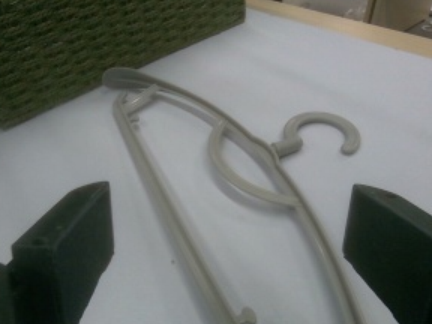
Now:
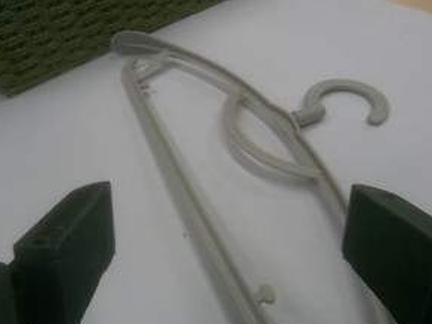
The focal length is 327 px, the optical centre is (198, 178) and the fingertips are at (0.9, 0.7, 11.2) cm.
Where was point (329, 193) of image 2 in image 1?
[306, 220]
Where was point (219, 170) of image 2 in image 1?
[205, 199]
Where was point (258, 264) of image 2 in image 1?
[241, 288]
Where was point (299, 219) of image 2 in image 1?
[279, 245]
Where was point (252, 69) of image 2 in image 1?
[235, 103]
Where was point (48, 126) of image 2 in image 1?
[42, 158]
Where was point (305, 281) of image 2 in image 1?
[284, 303]
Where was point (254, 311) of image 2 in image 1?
out of view
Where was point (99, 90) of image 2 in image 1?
[91, 123]
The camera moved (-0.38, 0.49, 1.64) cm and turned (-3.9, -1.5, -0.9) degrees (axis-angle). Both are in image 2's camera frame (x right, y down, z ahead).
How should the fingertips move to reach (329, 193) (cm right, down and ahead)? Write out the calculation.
Same point in image 1: (306, 220)
Lens distortion: small
Corrected for the turn = (306, 220) rotated by (3.9, 1.5, 0.9) degrees = (314, 200)
Disparity in x = 314 - 329 = -15 px
Pixels from centre = 314 - 198 = 116 px
Depth = (focal length * move right - pixels from centre * move ahead) / disparity = (327 * (-0.38) - 116 * 1.64) / (-15) = (-124.26 - 190.24) / (-15) = -314.5 / (-15) = 21.0 cm
Right of the camera = (x - centre x) * depth / focal length = (329 - 198) * 21.0 / 327 = 8.4 cm
Down from the camera = (y - centre y) * depth / focal length = (193 - 178) * 21.0 / 327 = 1.0 cm
From the fingertips = (right, down, depth) - fingertips = (8.4, 1.0, 21.0) - (0.9, 0.7, 11.2) = (7.5, 0.3, 9.8) cm
Between the fingers? no
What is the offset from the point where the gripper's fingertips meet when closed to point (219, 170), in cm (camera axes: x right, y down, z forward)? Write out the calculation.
Same point in image 1: (205, 199)
Lens distortion: small
Corrected for the turn = (205, 199) rotated by (3.9, 1.5, 0.9) degrees = (213, 177)
Disparity in y = 177 - 170 = 7 px, too small to triangulate
Depth by eye ≈ 24.3 cm
Right of the camera = (x - centre x) * depth / focal length = (219 - 198) * 24.3 / 327 = 1.6 cm
Down from the camera = (y - centre y) * depth / focal length = (170 - 178) * 24.3 / 327 = -0.6 cm
From the fingertips = (right, down, depth) - fingertips = (1.6, -0.6, 24.3) - (0.9, 0.7, 11.2) = (0.7, -1.3, 13.1) cm
Between the fingers? no
